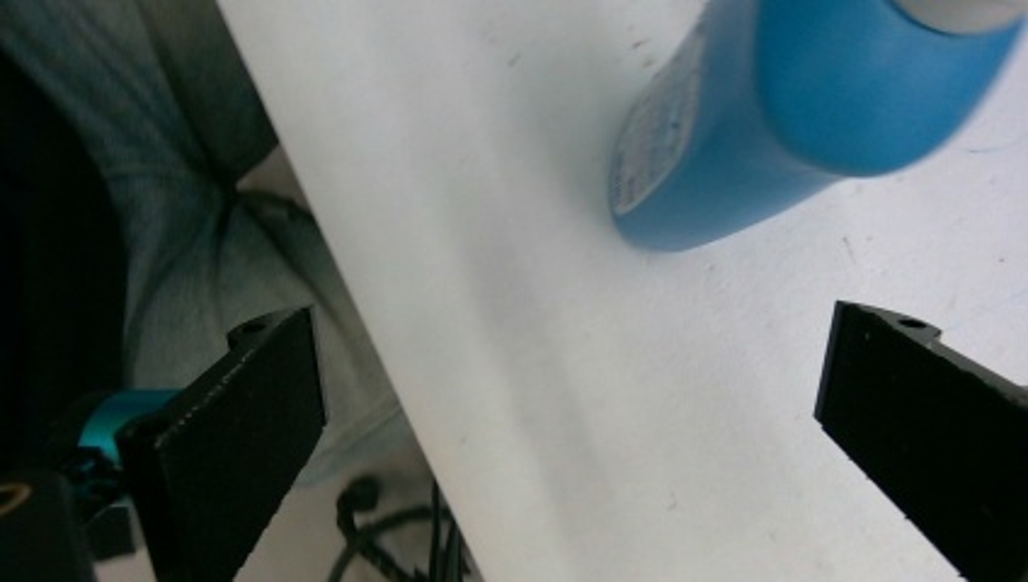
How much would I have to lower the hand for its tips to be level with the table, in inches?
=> Approximately 5.9 inches.
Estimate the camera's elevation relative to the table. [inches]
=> Approximately 10.3 inches.
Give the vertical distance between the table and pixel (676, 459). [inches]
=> Approximately 0.0 inches.
